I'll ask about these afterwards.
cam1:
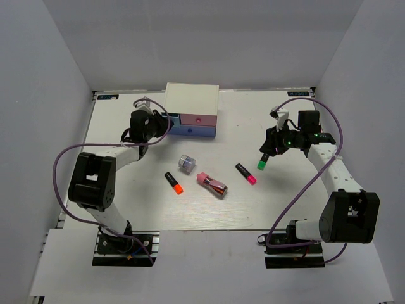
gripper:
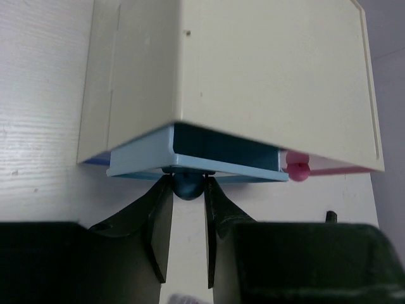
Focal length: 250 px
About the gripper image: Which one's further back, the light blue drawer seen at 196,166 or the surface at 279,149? The surface at 279,149.
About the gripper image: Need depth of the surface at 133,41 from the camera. Around 13.8 cm.
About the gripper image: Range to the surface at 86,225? Around 21.4 cm.
